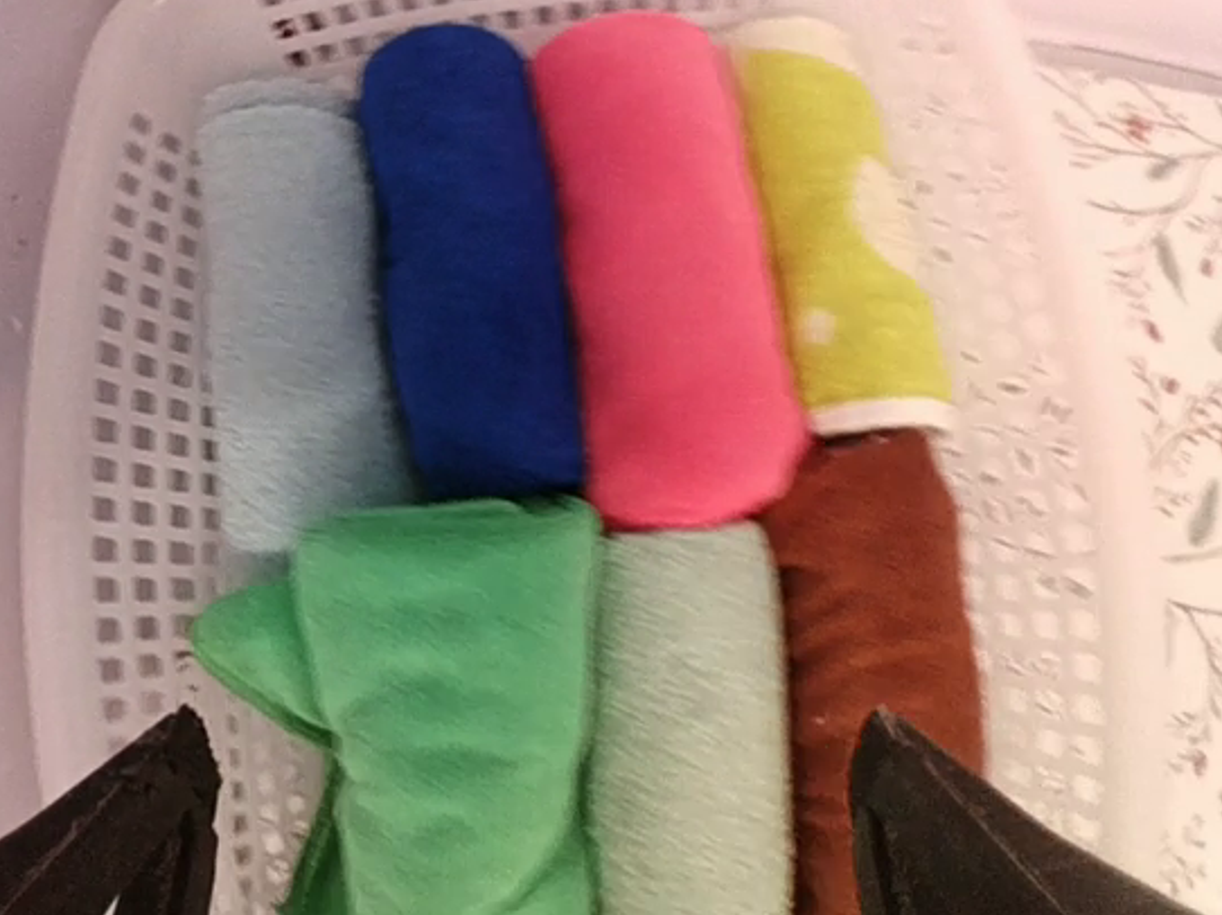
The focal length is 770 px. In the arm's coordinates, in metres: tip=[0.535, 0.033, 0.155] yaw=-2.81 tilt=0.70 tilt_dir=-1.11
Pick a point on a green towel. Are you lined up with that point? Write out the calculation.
Green towel: pixel (688, 749)
Where the gripper would land if it went straight down: (568, 682)
Error right in the image ≈ 0.028 m
Error up in the image ≈ -0.019 m
Image right, in the arm's axes = (cos(yaw), sin(yaw)) = (cos(-2.81), sin(-2.81)) = (-0.946, -0.326)
Image up, in the arm's axes = (-sin(yaw), cos(yaw)) = (0.326, -0.946)
Move = error right × image right + error up × image up = 0.028 × (-0.946, -0.326) + (-0.019) × (0.326, -0.946) = (-0.033, 0.009) m
Goal = tip + move = (0.535, 0.033) + (-0.033, 0.009) = (0.502, 0.042) m
Length of the move = √((-0.033)² + 0.009²) = 0.034 m
Lined up (within 0.02 m)? 0.034 ≥ 0.02, so no
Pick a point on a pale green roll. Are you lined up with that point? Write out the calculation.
Pale green roll: pixel (864, 343)
Where the gripper would land if it went straight down: (568, 682)
Error right in the image ≈ 0.076 m
Error up in the image ≈ 0.081 m
Image right, in the arm's axes = (cos(yaw), sin(yaw)) = (cos(-2.81), sin(-2.81)) = (-0.946, -0.326)
Image up, in the arm's axes = (-sin(yaw), cos(yaw)) = (0.326, -0.946)
Move = error right × image right + error up × image up = 0.076 × (-0.946, -0.326) + 0.081 × (0.326, -0.946) = (-0.045, -0.101) m
Goal = tip + move = (0.535, 0.033) + (-0.045, -0.101) = (0.490, -0.068) m
Length of the move = √((-0.045)² + (-0.101)²) = 0.111 m
Lined up (within 0.02 m)? 0.111 ≥ 0.02, so no
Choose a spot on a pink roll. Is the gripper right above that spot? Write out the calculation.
Pink roll: pixel (695, 411)
Where the gripper would land if it went straight down: (568, 682)
Error right in the image ≈ 0.031 m
Error up in the image ≈ 0.065 m
Image right, in the arm's axes = (cos(yaw), sin(yaw)) = (cos(-2.81), sin(-2.81)) = (-0.946, -0.326)
Image up, in the arm's axes = (-sin(yaw), cos(yaw)) = (0.326, -0.946)
Move = error right × image right + error up × image up = 0.031 × (-0.946, -0.326) + 0.065 × (0.326, -0.946) = (-0.008, -0.072) m
Goal = tip + move = (0.535, 0.033) + (-0.008, -0.072) = (0.527, -0.039) m
Length of the move = √((-0.008)² + (-0.072)²) = 0.072 m
Lined up (within 0.02 m)? 0.072 ≥ 0.02, so no
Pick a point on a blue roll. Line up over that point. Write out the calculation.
Blue roll: pixel (474, 291)
Where the gripper would land if it went straight down: (568, 682)
Error right in the image ≈ -0.024 m
Error up in the image ≈ 0.096 m
Image right, in the arm's axes = (cos(yaw), sin(yaw)) = (cos(-2.81), sin(-2.81)) = (-0.946, -0.326)
Image up, in the arm's axes = (-sin(yaw), cos(yaw)) = (0.326, -0.946)
Move = error right × image right + error up × image up = -0.024 × (-0.946, -0.326) + 0.096 × (0.326, -0.946) = (0.054, -0.083) m
Goal = tip + move = (0.535, 0.033) + (0.054, -0.083) = (0.589, -0.050) m
Length of the move = √(0.054² + (-0.083)²) = 0.099 m
Lined up already (within 0.02 m)? 0.099 ≥ 0.02, so no
